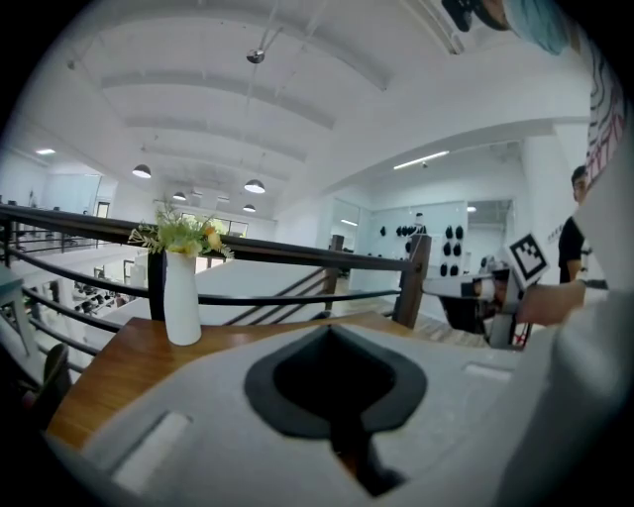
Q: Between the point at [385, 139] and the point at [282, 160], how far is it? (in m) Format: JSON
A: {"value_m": 2.95}
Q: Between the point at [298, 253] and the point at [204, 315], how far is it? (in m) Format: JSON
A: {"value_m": 1.73}
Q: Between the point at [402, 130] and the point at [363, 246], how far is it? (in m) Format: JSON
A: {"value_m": 2.96}
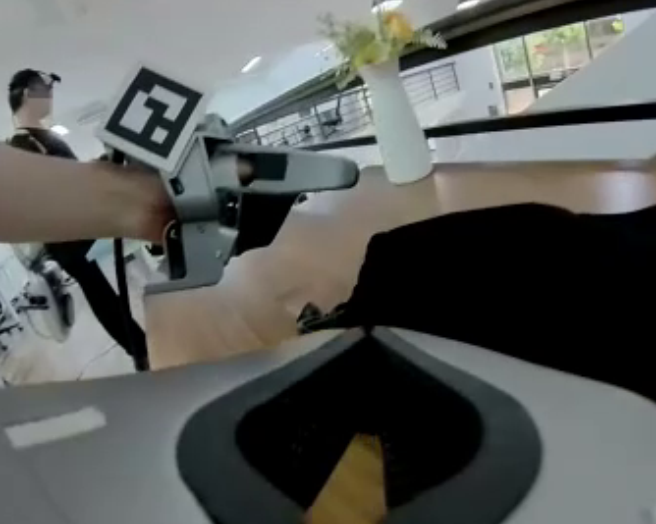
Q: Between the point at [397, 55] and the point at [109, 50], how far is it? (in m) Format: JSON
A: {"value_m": 4.58}
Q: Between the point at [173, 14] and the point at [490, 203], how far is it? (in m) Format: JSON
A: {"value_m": 4.52}
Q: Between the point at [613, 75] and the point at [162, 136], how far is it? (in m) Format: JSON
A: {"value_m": 2.02}
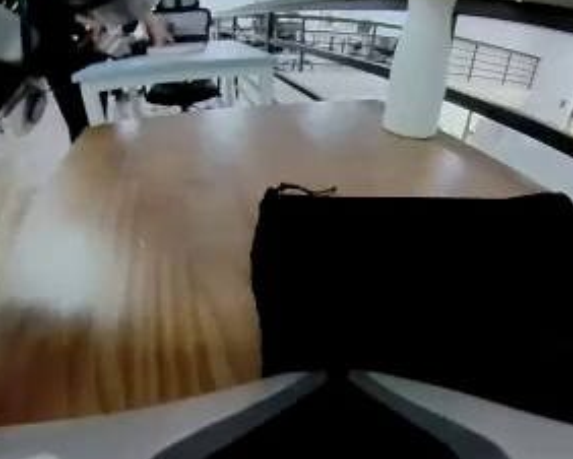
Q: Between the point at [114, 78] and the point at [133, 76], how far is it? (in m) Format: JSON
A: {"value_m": 0.07}
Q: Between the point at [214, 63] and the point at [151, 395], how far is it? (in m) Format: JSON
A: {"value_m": 1.26}
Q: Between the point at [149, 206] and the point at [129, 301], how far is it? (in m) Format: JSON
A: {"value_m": 0.12}
